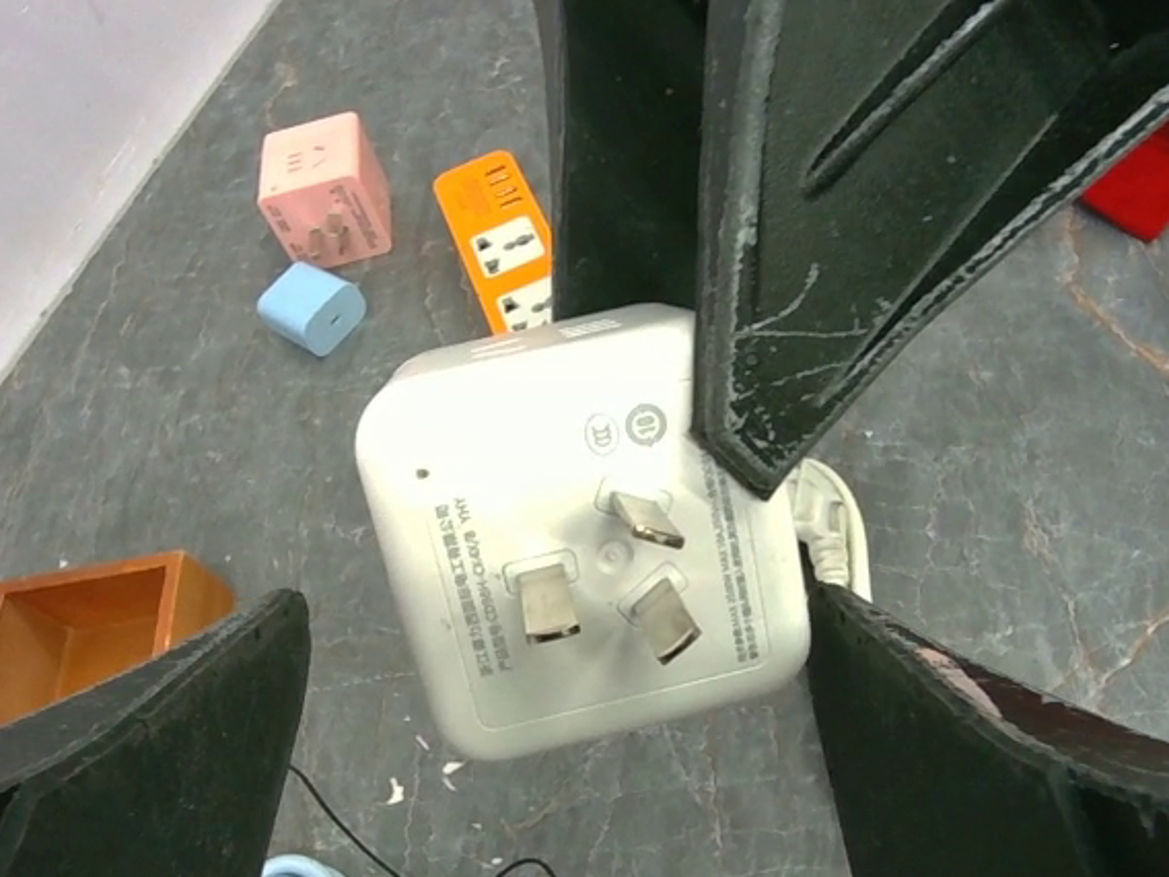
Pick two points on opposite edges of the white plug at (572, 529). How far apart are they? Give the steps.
Real size ≈ 4.8 cm
Opposite edges: (390, 578), (738, 485)
Size in the image = √((738 - 390)² + (578 - 485)²) = 360 px
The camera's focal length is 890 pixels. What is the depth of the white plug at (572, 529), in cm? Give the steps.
Depth = focal length · real size / size in the image = 890 · 4.8 / 360 = 11.9 cm
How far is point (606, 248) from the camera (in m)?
0.167
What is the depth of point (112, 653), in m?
0.423
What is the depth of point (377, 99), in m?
0.618
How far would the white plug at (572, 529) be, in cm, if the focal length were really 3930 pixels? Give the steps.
Depth = focal length · real size / size in the image = 3930 · 4.8 / 360 = 52.4 cm
